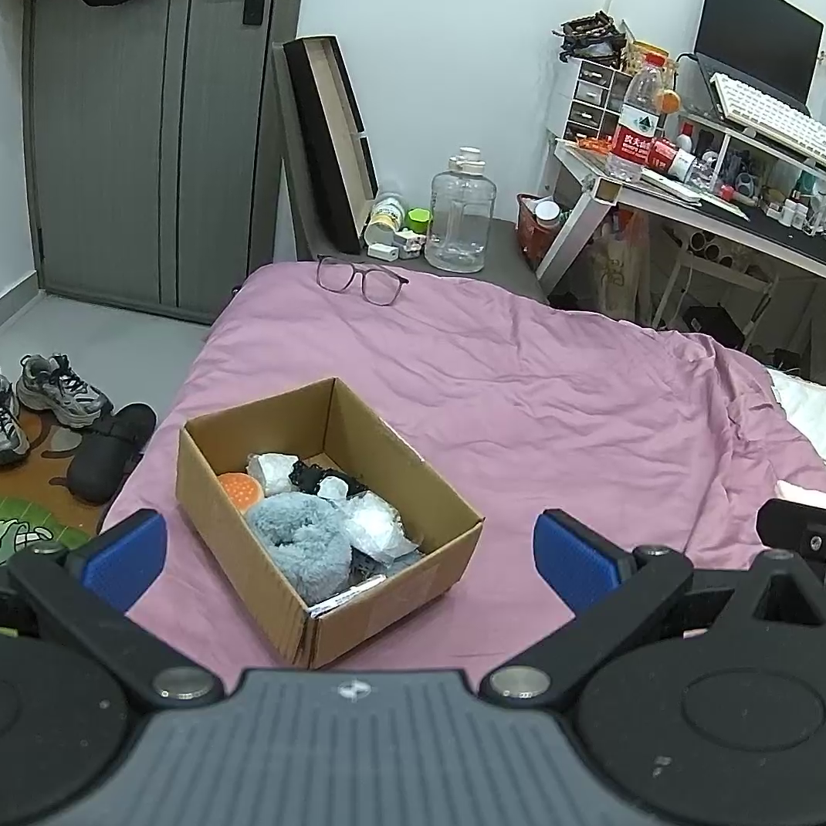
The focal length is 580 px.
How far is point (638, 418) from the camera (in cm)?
67.9
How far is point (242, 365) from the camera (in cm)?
67.5
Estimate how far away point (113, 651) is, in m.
0.062
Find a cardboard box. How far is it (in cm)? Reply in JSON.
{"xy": [439, 561], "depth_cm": 39.0}
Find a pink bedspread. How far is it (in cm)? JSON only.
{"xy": [552, 388], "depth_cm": 71.3}
